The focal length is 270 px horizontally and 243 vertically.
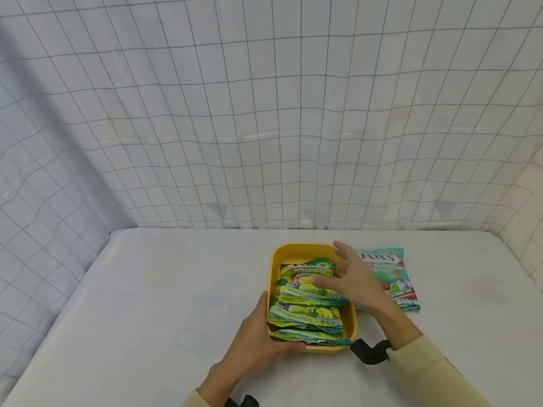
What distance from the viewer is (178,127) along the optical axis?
0.56 metres

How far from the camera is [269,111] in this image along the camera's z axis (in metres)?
0.54

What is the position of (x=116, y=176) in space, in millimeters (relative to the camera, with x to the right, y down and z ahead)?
(-373, -73, 654)

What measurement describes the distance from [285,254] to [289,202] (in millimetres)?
150

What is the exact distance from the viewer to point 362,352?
0.44 meters

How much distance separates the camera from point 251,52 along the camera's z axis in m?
0.47

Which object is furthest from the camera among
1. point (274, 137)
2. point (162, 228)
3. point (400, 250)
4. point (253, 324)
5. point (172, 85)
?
point (162, 228)

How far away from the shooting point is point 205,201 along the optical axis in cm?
70.6

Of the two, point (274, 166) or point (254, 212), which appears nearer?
point (274, 166)

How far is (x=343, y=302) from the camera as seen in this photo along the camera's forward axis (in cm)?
51.5

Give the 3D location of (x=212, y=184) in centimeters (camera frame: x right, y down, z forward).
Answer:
(-14.4, -5.2, 66.8)

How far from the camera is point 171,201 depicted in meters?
0.71

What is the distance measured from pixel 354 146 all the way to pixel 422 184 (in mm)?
214

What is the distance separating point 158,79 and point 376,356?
63.2 centimetres

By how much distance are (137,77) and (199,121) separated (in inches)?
5.23

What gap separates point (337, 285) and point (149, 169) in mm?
499

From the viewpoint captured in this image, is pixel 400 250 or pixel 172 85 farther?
pixel 400 250

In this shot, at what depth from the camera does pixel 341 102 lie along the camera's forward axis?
0.51m

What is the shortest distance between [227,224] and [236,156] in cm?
24.6

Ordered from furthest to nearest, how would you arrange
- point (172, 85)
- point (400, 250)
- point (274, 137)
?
point (400, 250)
point (274, 137)
point (172, 85)

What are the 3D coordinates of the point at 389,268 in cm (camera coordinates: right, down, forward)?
(25.5, 15.7, 60.0)

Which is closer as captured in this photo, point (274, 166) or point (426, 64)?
point (426, 64)

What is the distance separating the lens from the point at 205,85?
49.7 centimetres
